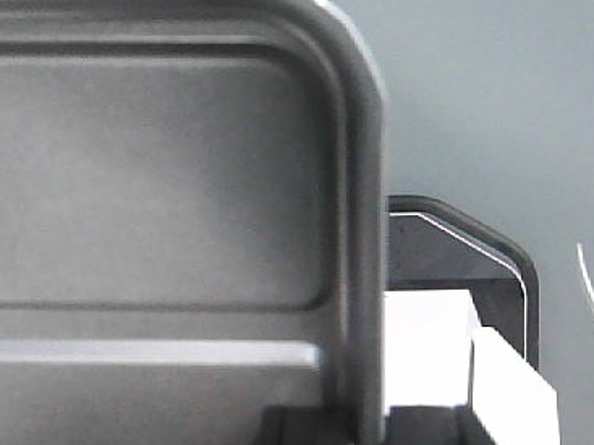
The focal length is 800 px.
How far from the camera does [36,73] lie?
0.111 m

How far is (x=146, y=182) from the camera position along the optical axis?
0.114 meters

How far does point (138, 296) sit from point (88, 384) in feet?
0.053

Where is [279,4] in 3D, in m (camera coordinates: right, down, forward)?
(-0.002, -0.026, 0.098)

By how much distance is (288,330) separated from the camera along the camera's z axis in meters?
0.117

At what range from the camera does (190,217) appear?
0.114 metres

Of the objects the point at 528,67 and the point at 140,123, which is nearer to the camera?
the point at 140,123

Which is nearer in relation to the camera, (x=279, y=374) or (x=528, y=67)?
(x=279, y=374)

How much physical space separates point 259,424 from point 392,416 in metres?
0.022

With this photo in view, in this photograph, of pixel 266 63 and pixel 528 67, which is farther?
pixel 528 67

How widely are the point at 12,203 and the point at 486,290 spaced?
3.014ft

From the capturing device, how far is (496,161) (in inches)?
37.35

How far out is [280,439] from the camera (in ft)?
0.339

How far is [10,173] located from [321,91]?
0.154 feet

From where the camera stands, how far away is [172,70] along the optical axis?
0.107 metres

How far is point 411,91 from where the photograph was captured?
38.43 inches

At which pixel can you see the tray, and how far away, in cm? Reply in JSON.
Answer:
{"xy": [86, 175], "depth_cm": 11.5}

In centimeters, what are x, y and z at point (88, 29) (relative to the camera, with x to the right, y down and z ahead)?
(-2.6, -2.4, 10.5)
